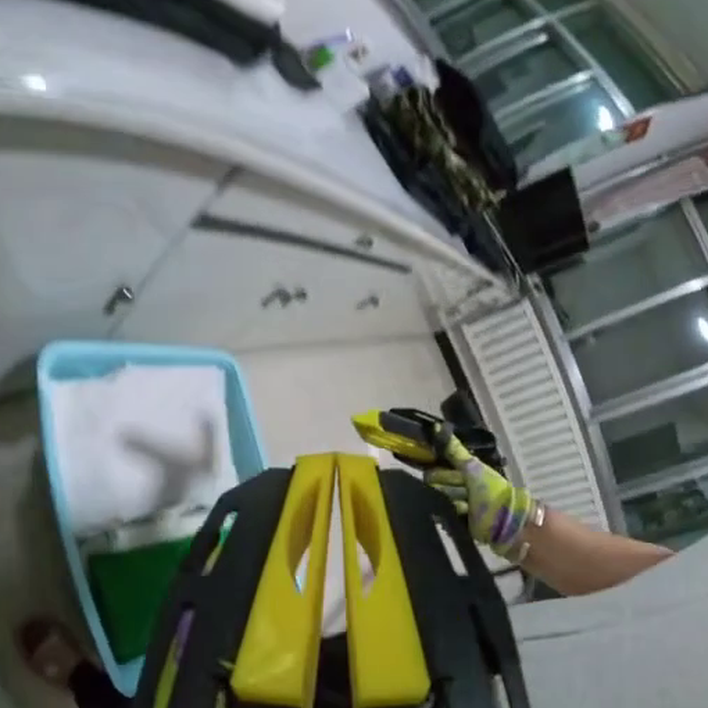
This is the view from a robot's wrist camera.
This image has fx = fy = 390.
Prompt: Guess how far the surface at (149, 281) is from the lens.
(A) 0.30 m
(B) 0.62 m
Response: (B) 0.62 m

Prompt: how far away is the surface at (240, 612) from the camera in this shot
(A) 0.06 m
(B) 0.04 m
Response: (A) 0.06 m

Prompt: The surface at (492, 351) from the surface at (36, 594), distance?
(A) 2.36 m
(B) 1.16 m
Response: (A) 2.36 m

